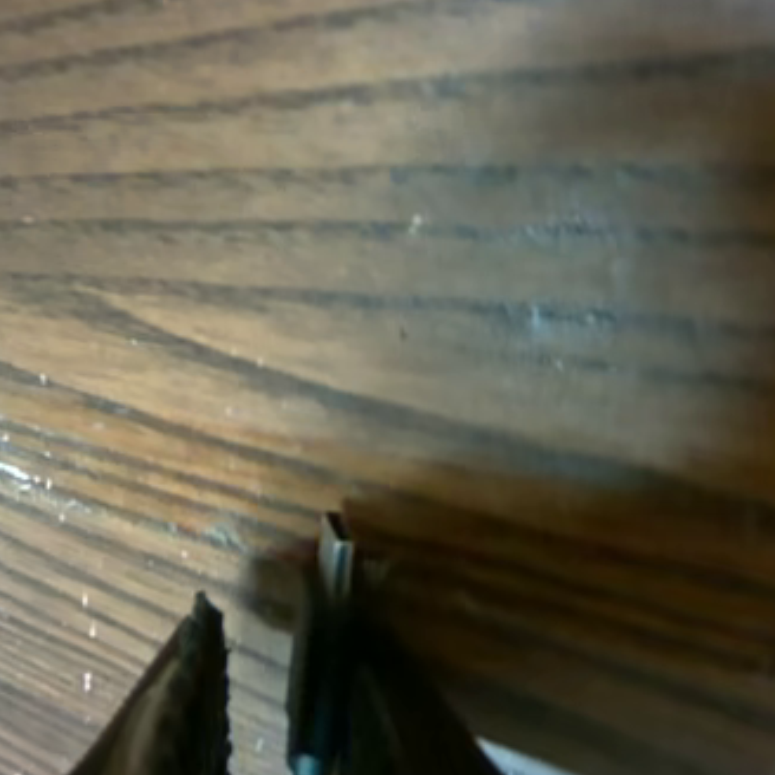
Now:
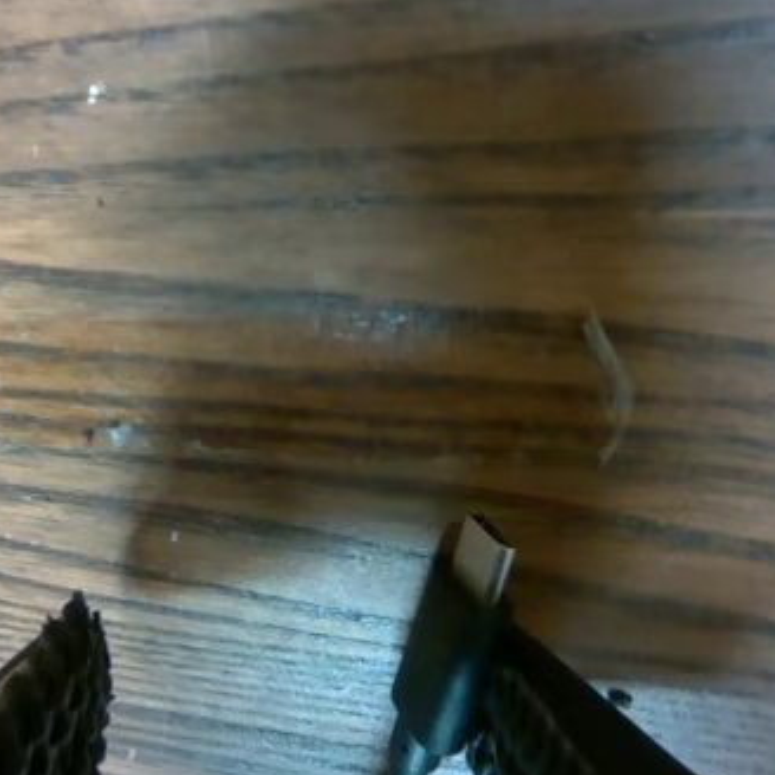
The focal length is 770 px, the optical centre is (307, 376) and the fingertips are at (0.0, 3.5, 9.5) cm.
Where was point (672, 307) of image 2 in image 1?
out of view
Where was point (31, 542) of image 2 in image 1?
[261, 652]
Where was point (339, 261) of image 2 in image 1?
[664, 437]
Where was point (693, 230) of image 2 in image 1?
out of view
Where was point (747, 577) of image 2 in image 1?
out of view
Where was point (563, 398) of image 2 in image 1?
out of view
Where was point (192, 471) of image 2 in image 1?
[451, 623]
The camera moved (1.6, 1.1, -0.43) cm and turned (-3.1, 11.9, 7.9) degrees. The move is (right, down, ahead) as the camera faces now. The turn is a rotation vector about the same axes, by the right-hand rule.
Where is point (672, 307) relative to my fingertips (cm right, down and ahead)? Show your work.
Same point in image 1: out of view, so can't triangulate
Depth by eye ≈ 7.9 cm
Right of the camera = (x - centre x) · depth / focal length = (672 - 307) · 7.9 / 770 = 3.7 cm
Down from the camera = (y - centre y) · depth / focal length = (307 - 376) · 7.9 / 770 = -0.7 cm
From the fingertips = (right, down, depth) - fingertips = (3.7, -0.7, 7.9) - (0.0, 3.5, 9.5) = (3.7, -4.2, -1.6) cm
Would the fingertips close on that exact spot? no
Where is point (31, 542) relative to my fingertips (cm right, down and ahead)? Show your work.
Same point in image 1: (261, 652)
Lens distortion: small
Without the rotation = (261, 652) rotated by (3.1, -11.9, -7.9) degrees = (136, 628)
Disparity in x = 136 - 31 = 105 px
Pixels from centre = 136 - 307 = -171 px
Depth = (focal length · move right - pixels from centre · move ahead) / disparity = (770 · 1.6 - (-171) · (-0.43)) / 105 = (1232 - 73.53) / 105 = 1158.47 / 105 = 11.0 cm
Right of the camera = (x - centre x) · depth / focal length = (31 - 307) · 11.0 / 770 = -3.9 cm
Down from the camera = (y - centre y) · depth / focal length = (542 - 376) · 11.0 / 770 = 2.4 cm
From the fingertips = (right, down, depth) - fingertips = (-3.9, 2.4, 11.0) - (0.0, 3.5, 9.5) = (-3.9, -1.1, 1.5) cm
Would the fingertips close on that exact spot? no
